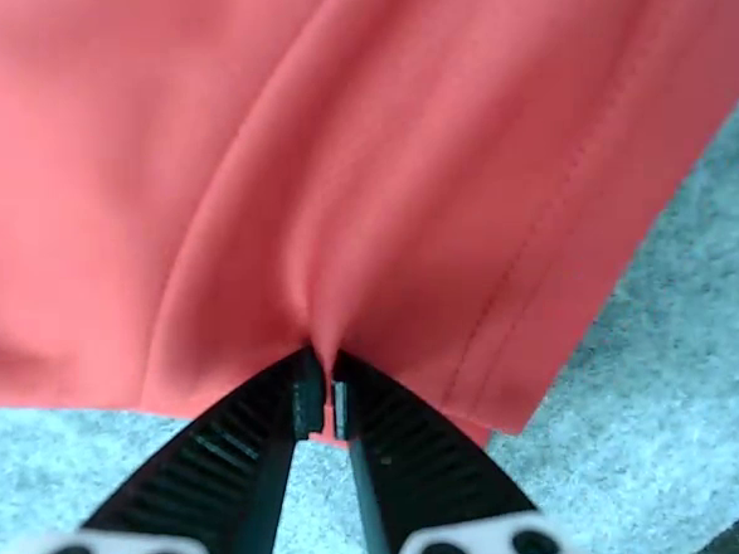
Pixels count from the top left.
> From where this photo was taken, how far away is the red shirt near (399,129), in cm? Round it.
11 centimetres
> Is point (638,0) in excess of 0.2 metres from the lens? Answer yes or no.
no
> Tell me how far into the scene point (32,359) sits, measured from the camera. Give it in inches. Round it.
5 inches
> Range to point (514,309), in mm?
124 millimetres
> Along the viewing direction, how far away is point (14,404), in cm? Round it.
13 centimetres
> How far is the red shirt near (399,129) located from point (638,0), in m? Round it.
0.04 metres
